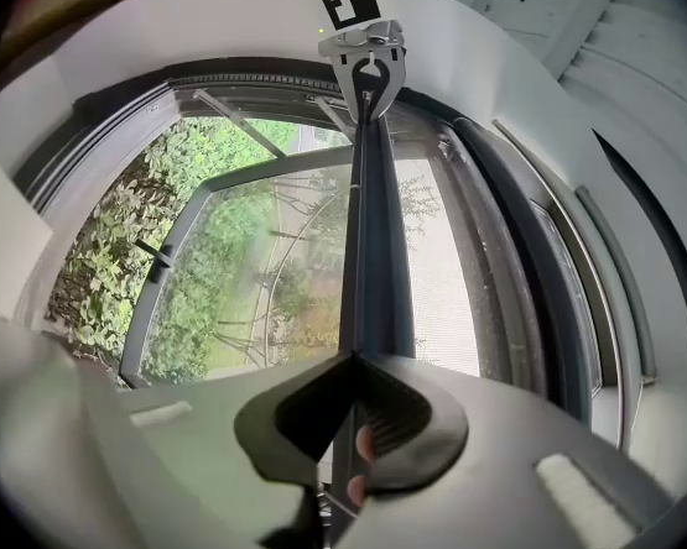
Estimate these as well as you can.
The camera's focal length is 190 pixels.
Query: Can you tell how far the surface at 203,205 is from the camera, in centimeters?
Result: 56.0 centimeters from the camera.
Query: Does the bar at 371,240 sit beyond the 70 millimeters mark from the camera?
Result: Yep
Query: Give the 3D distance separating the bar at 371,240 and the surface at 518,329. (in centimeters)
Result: That's roughly 21.0 centimeters.
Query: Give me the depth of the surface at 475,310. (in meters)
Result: 0.244 meters from the camera.
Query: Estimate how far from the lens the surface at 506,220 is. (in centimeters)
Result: The camera is 21.3 centimeters from the surface at 506,220.
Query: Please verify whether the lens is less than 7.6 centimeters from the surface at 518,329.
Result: Nope
